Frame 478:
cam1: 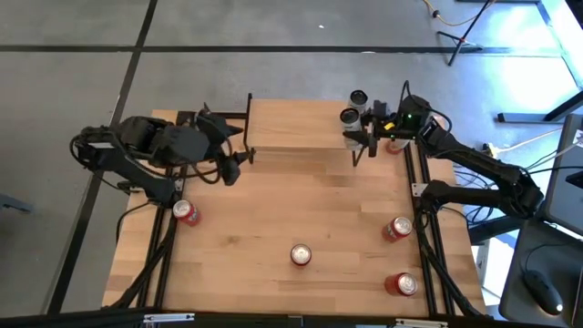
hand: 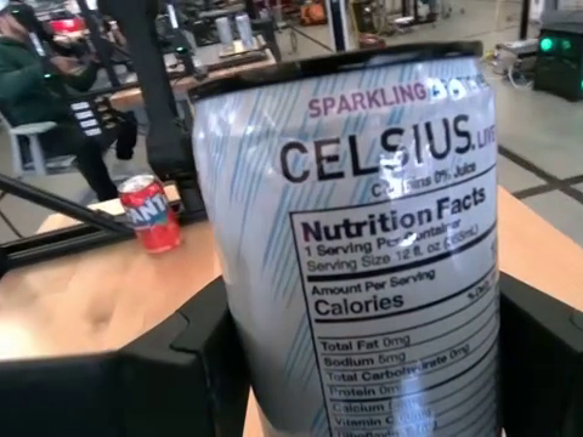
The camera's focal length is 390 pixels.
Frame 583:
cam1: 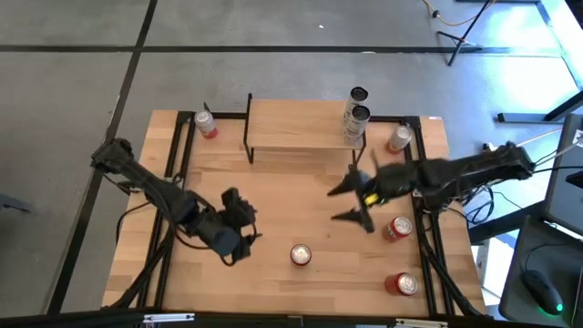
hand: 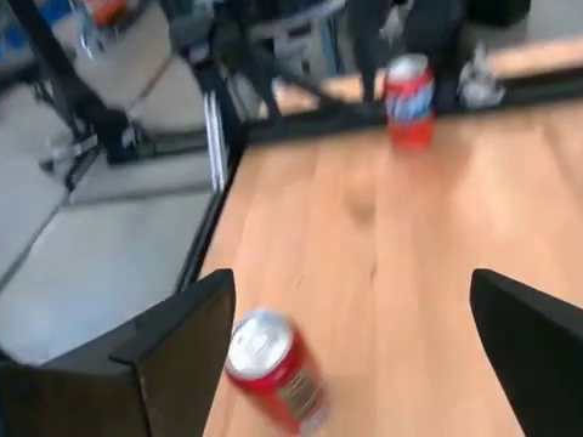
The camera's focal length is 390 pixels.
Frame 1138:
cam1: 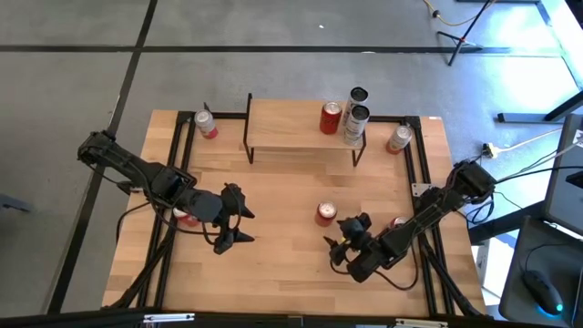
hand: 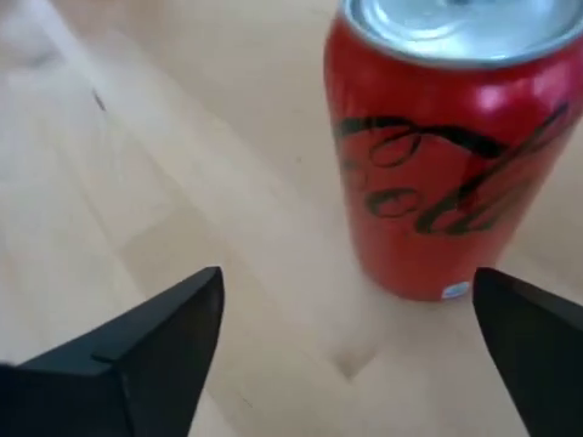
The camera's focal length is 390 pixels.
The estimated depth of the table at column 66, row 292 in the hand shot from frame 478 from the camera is 65 centimetres.
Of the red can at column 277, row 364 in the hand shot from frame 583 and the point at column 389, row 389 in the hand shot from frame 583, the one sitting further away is the point at column 389, row 389 in the hand shot from frame 583.
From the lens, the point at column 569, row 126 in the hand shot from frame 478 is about 252 centimetres away.
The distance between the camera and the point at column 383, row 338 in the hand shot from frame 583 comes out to 40 centimetres.
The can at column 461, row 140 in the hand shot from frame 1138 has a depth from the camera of 9 centimetres.
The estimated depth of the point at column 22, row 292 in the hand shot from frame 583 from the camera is 190 centimetres.
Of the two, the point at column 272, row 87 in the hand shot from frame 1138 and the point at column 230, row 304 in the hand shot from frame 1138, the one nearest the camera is the point at column 230, row 304 in the hand shot from frame 1138.
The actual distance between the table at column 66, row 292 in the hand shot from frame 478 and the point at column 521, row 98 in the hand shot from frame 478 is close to 354 centimetres.
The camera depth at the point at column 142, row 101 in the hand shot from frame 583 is 305 centimetres.
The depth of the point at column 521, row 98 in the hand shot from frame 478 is 313 centimetres.
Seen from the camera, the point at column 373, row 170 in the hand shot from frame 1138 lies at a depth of 11 centimetres.
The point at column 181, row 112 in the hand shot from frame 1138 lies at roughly 29 centimetres from the camera.
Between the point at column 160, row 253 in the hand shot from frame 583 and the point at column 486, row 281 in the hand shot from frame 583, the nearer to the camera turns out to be the point at column 486, row 281 in the hand shot from frame 583.
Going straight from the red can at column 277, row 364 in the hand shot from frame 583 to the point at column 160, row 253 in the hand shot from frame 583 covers 163 centimetres.
